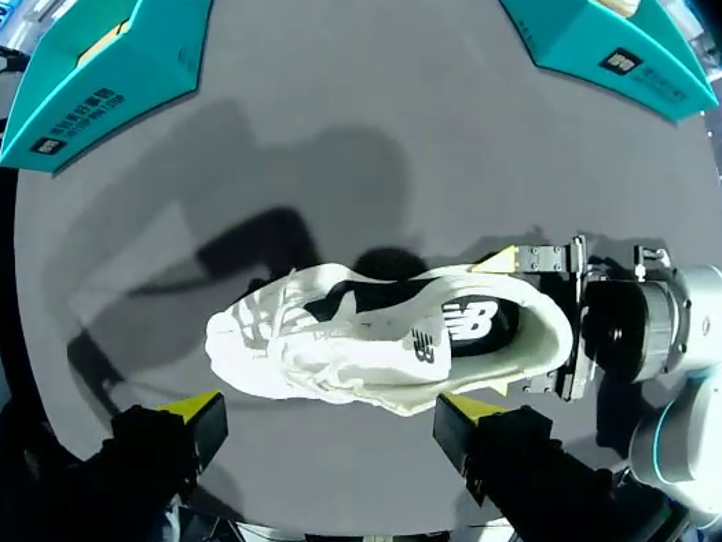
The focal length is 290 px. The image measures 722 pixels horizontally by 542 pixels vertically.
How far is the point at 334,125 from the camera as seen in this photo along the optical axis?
0.850 ft

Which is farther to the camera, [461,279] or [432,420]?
[432,420]

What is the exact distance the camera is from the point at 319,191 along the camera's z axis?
26.4cm

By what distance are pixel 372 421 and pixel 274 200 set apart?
245 mm

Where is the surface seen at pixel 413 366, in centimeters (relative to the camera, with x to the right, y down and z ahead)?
(3.4, 6.1, 18.0)

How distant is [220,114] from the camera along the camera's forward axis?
0.859 ft

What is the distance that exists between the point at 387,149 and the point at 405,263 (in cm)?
10.9

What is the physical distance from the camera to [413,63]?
250 millimetres

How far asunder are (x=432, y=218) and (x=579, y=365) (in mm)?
183

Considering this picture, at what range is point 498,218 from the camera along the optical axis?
0.257m

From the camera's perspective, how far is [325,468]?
0.923 feet

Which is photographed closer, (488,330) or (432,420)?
(488,330)

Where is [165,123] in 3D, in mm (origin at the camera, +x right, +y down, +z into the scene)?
(-234, -188, 264)

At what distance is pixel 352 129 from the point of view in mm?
259

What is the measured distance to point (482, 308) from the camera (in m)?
0.216

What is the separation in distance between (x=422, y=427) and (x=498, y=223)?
0.222m
